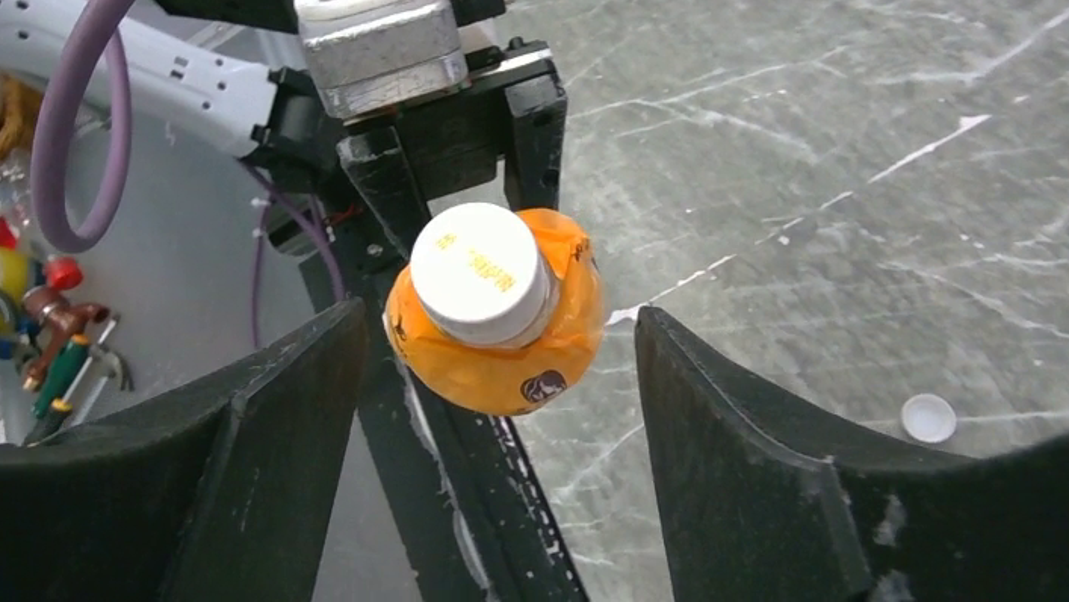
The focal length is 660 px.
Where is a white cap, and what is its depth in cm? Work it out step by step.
Location: (481, 283)
Edge pixels: (452, 208), (506, 341)
Span in the image = √((506 − 452)² + (341 − 208)²) = 144 px
Physical span ≈ 3.4 cm
Depth = focal length × physical span / span in the image = 660 × 3.4 / 144 = 15.6 cm
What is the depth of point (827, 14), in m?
0.55
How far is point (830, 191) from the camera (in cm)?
50.6
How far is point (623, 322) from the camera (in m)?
0.52
